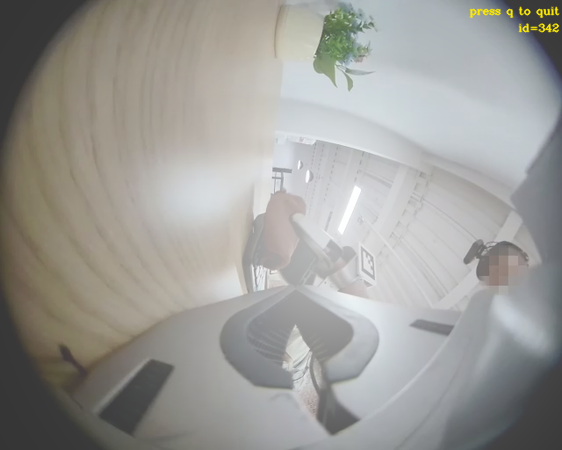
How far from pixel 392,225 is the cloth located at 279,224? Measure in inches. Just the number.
105.7
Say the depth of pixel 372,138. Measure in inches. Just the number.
43.6
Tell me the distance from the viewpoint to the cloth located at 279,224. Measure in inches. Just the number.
7.9
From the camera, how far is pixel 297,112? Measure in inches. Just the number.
37.7
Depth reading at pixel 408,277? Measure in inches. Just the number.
67.7
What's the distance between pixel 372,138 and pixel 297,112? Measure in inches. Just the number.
31.8
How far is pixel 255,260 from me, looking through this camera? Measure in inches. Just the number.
6.9
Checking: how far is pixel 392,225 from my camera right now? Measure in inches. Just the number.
82.8
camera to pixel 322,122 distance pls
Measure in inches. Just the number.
40.3
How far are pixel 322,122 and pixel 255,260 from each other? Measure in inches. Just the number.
51.8
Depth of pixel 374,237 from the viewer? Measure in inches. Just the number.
91.1
